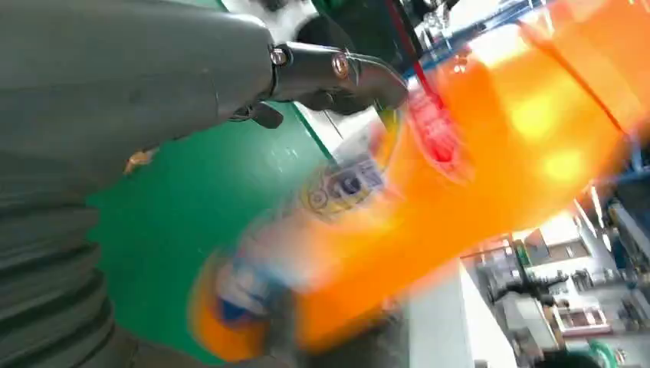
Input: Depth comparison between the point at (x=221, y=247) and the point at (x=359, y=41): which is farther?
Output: point at (x=359, y=41)
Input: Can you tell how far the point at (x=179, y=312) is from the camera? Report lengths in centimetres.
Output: 35.0
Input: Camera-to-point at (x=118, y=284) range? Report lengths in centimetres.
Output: 31.0
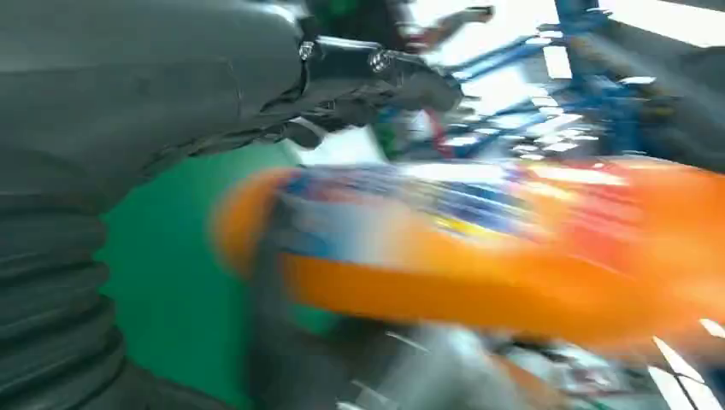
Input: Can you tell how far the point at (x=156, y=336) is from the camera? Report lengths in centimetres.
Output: 36.8
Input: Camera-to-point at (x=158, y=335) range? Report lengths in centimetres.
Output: 37.1
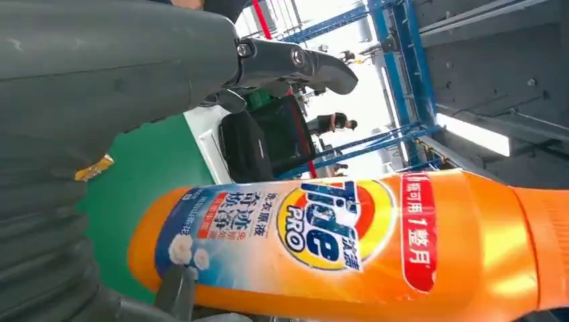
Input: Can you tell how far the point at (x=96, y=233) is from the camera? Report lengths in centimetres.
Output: 39.4
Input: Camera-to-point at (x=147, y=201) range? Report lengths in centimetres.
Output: 51.8
